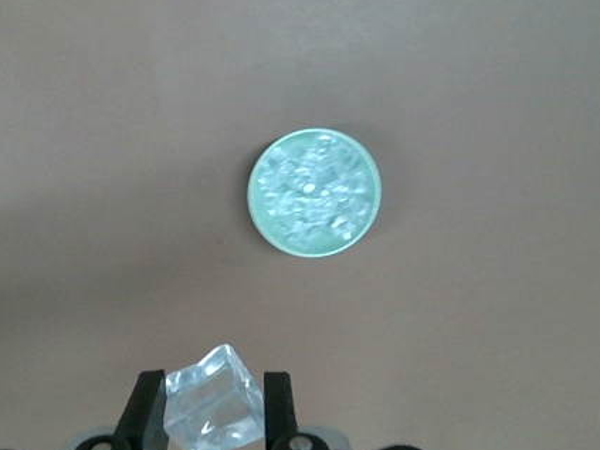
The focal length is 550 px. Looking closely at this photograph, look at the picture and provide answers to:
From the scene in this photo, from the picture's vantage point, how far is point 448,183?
63.4cm

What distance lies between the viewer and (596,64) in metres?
0.617

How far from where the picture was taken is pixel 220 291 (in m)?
0.641

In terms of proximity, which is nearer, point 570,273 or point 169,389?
point 169,389

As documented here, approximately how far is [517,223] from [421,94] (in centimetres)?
18.7

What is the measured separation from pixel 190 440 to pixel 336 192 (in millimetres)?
439

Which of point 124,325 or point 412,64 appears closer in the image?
point 412,64

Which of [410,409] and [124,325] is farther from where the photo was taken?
[410,409]

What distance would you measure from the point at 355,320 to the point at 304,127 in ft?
0.775

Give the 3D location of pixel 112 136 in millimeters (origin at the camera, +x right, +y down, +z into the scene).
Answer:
(-207, -97, 587)

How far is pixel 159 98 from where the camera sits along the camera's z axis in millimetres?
582

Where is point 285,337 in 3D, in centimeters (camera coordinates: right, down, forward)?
(-1.8, 13.3, 66.2)

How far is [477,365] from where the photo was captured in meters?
0.693

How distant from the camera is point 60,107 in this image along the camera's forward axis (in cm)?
57.4

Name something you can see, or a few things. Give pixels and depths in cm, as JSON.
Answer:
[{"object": "bowl", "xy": [257, 203], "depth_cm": 57.6}]

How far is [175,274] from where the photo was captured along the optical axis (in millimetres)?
631

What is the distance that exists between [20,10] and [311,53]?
1.027ft

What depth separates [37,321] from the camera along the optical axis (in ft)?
2.068
